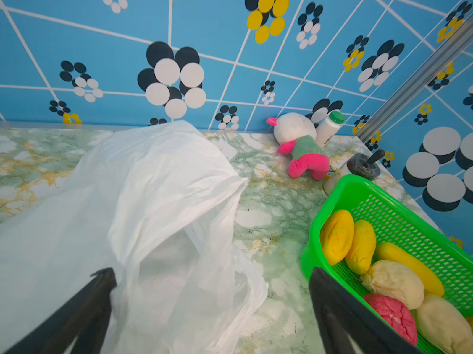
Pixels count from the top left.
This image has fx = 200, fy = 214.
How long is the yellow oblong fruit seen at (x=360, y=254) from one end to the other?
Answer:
About 10.1 centimeters.
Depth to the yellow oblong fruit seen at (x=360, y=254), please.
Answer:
About 36.4 centimeters.
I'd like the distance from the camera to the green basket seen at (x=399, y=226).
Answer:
About 40.6 centimeters.
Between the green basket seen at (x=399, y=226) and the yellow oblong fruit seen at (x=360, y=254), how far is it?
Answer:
About 12.4 centimeters.
